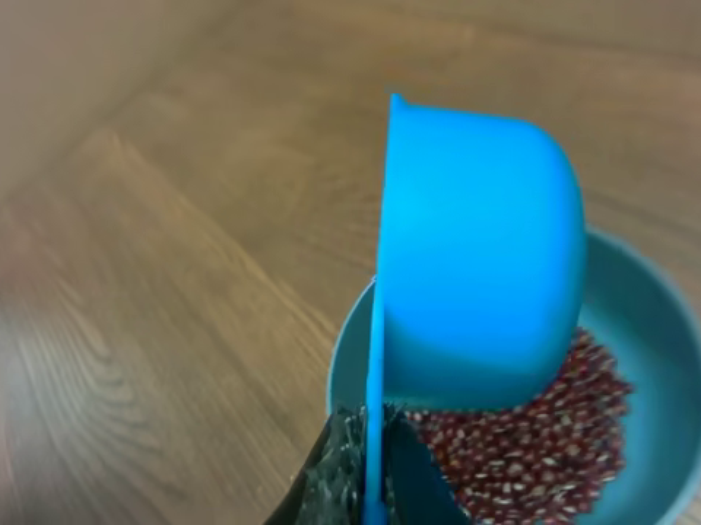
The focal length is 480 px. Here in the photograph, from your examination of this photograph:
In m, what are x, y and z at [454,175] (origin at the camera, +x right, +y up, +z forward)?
(0.022, 0.018, 0.098)

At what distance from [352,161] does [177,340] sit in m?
0.244

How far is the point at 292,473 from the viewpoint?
13.02 inches

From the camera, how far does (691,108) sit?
0.360 m

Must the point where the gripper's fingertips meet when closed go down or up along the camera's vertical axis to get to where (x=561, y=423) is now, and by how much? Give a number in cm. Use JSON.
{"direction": "down", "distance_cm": 4.5}

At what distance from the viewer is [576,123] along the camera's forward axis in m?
0.400

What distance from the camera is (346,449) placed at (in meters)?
0.073

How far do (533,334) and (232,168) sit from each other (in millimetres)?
522

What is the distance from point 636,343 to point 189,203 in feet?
1.595

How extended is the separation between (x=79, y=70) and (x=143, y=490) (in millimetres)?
674

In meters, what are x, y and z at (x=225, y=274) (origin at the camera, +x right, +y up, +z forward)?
(-0.121, -0.012, 0.472)

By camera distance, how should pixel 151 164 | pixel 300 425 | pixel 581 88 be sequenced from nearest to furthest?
pixel 300 425
pixel 581 88
pixel 151 164

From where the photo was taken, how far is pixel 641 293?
0.696ft

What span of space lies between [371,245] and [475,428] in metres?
0.207

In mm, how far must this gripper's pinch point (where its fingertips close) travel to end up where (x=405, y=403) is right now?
18

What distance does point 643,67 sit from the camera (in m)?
0.402

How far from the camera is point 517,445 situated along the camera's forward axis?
0.750 ft

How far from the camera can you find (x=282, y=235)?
1.542 ft

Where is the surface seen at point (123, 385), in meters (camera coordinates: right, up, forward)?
(-0.207, -0.113, 0.446)

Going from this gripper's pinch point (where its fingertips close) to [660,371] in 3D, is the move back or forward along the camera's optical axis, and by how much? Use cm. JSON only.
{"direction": "forward", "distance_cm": 11.8}

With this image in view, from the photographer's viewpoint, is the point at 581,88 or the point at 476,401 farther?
the point at 581,88

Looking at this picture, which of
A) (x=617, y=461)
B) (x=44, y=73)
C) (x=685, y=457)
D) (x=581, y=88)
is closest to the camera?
(x=685, y=457)

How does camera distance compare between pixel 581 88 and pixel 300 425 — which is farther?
pixel 581 88

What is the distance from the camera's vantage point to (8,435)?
0.474m

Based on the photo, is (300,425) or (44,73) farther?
(44,73)

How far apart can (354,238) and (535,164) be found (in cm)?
32.9

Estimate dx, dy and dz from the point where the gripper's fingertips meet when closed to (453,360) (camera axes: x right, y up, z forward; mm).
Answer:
(16, 13, 5)
